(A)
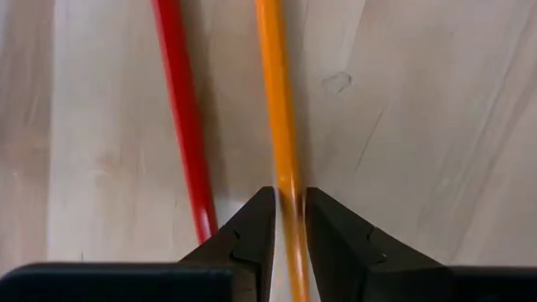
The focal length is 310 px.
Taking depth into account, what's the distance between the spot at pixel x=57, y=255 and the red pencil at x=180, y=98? Roughly 7.3 centimeters
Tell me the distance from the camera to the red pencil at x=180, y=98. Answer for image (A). Roughly 9.3 centimeters
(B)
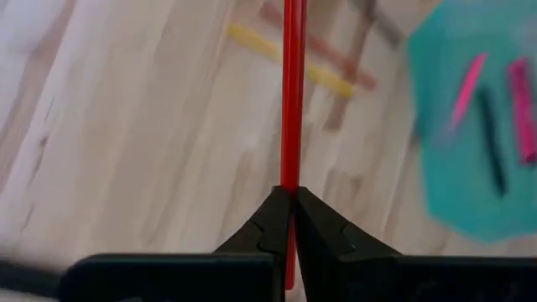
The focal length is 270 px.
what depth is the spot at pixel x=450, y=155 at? Roughly 34.4 centimeters
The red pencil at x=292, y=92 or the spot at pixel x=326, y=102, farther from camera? The spot at pixel x=326, y=102
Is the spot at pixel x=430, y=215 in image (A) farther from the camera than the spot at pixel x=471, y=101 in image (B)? No
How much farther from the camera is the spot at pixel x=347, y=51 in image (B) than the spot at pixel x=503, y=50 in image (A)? 22.3 centimeters
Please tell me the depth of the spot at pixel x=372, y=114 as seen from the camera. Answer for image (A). Roughly 10.4 centimeters
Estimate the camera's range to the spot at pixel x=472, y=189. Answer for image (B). Roughly 35.0 centimeters
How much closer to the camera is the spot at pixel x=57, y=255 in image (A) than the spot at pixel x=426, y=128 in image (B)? 23.3 centimeters
